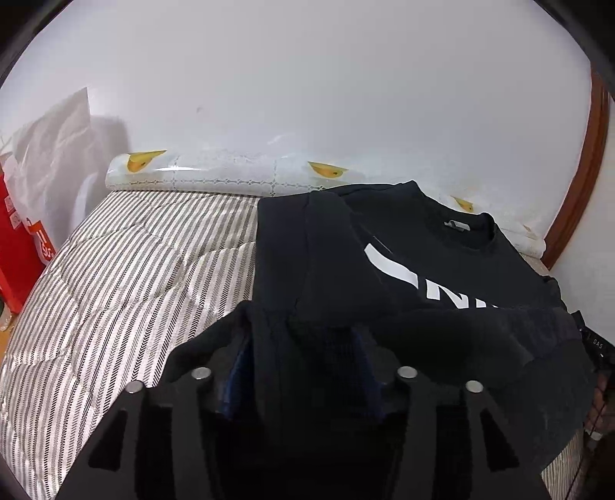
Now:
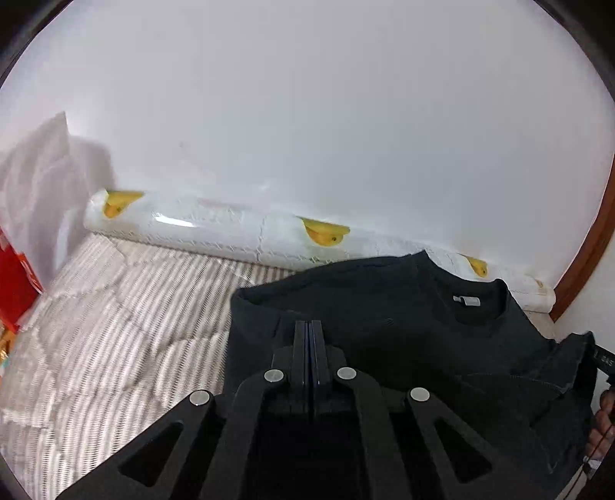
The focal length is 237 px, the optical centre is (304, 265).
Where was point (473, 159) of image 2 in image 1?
[447, 110]
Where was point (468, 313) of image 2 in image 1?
[460, 236]
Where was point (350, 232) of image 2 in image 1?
[348, 170]
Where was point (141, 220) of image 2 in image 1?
[166, 170]
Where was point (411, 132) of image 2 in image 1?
[391, 89]
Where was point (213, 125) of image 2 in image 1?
[226, 92]
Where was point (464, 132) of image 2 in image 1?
[437, 88]
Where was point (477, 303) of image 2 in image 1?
[467, 227]
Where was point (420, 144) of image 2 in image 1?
[400, 99]
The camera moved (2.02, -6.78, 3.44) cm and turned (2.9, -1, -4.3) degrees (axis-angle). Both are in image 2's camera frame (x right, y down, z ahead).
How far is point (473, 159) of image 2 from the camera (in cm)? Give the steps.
Same point in image 1: (447, 110)
Lens distortion: too large to triangulate
Depth by eye ≈ 22.2 cm
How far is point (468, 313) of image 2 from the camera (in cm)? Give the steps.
Same point in image 1: (460, 236)
Lens distortion: too large to triangulate
Depth by eye ≈ 22.9 cm
